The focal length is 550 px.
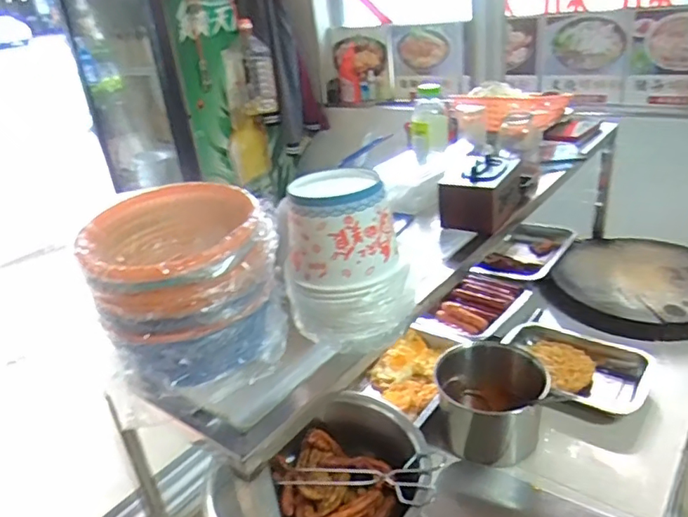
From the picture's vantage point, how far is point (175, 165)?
216.9cm

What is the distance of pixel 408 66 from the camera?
2055 mm

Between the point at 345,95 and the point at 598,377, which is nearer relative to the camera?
the point at 598,377

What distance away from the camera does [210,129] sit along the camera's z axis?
2.104 m

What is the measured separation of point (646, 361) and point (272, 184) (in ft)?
5.662

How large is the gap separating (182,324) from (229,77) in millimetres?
1687

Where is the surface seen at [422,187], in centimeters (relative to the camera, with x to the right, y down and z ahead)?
(13.2, -11.8, 92.2)

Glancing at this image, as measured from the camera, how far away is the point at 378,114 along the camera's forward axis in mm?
2257

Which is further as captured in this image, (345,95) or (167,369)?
(345,95)

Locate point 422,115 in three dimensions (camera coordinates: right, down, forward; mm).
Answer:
(155, -284, 1094)

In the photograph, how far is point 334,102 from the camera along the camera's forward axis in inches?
91.39

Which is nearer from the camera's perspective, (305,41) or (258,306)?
(258,306)

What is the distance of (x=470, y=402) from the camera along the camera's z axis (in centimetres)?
98.0

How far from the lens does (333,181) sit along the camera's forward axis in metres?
0.634

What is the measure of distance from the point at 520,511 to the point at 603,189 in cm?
135.3

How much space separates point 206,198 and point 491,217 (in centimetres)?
44.1

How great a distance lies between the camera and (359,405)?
891 mm

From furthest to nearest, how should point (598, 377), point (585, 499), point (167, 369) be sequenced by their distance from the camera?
point (598, 377)
point (585, 499)
point (167, 369)

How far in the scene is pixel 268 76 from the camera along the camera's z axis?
1.992 m

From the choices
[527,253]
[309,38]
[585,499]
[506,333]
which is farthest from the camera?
[309,38]

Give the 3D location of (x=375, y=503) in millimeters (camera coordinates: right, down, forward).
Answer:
(46, 351, 790)

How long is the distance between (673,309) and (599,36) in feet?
4.121

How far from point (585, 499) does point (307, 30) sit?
1879mm
